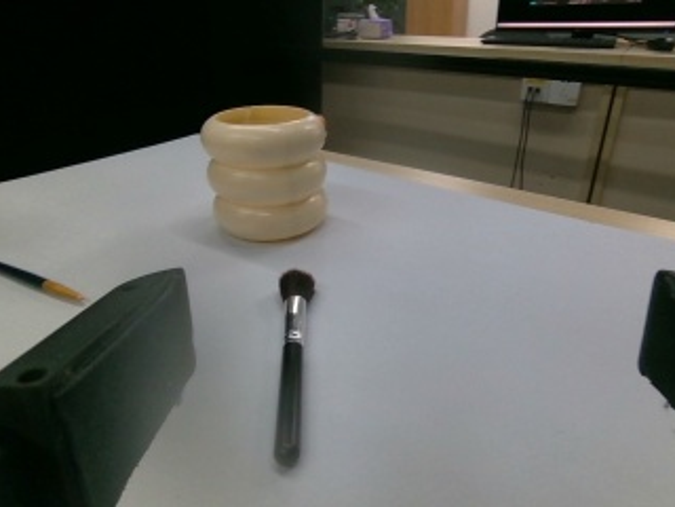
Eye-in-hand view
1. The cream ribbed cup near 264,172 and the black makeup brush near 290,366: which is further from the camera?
The cream ribbed cup
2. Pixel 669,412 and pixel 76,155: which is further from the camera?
Pixel 76,155
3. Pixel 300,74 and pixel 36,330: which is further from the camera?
Pixel 300,74
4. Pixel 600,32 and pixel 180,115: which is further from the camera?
Pixel 600,32
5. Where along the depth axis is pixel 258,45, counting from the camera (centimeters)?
127.8cm
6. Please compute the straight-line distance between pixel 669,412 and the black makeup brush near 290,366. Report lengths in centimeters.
19.4cm
